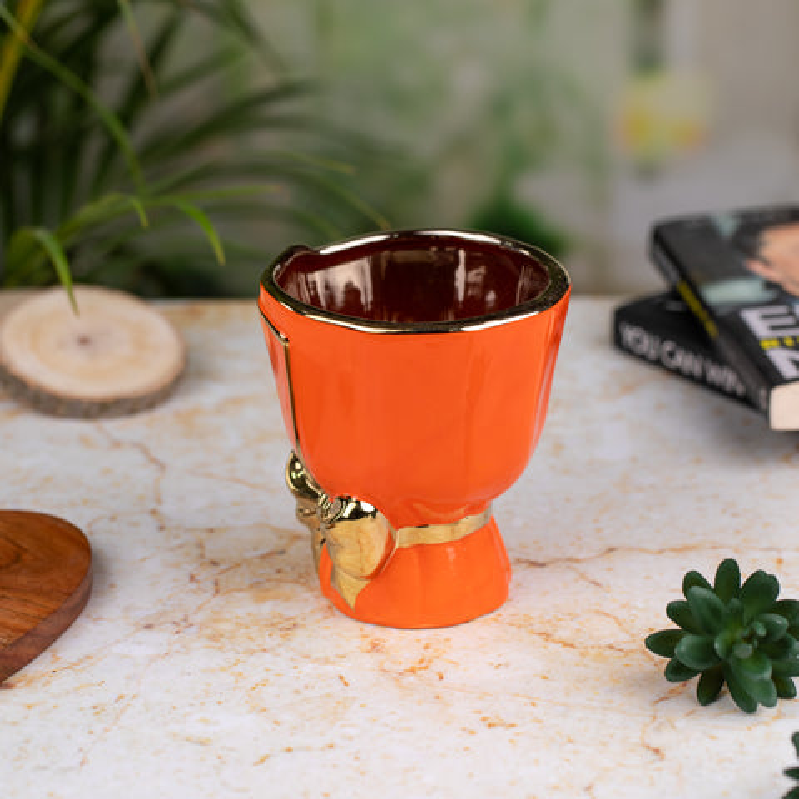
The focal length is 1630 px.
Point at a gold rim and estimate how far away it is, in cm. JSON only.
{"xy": [455, 325], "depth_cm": 54.3}
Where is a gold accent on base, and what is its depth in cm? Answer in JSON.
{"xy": [360, 531], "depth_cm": 58.2}
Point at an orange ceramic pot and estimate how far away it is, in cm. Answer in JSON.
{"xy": [411, 410], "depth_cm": 55.6}
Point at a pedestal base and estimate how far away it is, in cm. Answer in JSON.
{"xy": [431, 583], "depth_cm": 59.9}
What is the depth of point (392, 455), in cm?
56.4
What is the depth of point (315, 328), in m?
0.552
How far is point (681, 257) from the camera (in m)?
0.829
